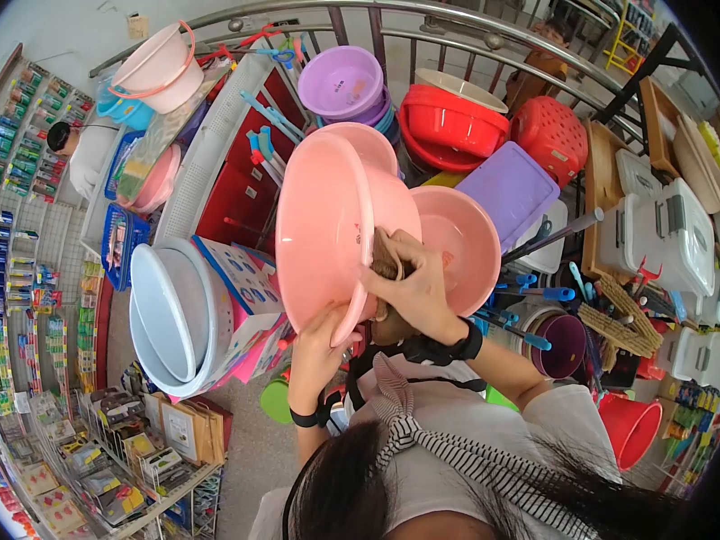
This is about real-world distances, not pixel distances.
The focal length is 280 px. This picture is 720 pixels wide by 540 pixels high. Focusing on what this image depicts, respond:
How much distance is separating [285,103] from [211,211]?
0.65m

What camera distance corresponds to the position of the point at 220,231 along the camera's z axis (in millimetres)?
1071

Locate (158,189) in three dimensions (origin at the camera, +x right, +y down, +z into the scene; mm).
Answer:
(-671, -274, 718)

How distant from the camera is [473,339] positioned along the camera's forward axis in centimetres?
29.5

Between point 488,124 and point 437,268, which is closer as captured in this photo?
point 437,268

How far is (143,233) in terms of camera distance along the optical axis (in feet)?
2.16

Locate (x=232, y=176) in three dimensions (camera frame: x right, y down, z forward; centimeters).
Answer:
(-52.4, -39.3, 101.6)

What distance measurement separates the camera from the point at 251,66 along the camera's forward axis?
2.703 feet

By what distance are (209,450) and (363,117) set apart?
74.22 inches

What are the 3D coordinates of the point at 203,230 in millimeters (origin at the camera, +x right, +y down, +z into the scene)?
(-614, -155, 956)

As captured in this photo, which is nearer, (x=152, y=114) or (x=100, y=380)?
(x=152, y=114)

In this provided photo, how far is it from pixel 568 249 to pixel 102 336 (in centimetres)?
311.3

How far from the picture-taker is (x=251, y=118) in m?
0.97

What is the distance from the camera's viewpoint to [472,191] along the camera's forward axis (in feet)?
2.67

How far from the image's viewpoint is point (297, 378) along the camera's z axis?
344mm

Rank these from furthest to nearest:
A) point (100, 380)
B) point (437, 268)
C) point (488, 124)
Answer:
point (100, 380)
point (488, 124)
point (437, 268)

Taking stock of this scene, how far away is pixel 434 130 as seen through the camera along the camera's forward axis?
79.2 cm

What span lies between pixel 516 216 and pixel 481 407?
0.70 metres

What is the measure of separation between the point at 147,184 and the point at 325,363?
86.1 centimetres

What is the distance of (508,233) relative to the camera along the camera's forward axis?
774 mm

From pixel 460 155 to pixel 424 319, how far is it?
2.618 ft

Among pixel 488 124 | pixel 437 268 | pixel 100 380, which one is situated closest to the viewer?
pixel 437 268

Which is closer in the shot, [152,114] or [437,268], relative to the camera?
[437,268]
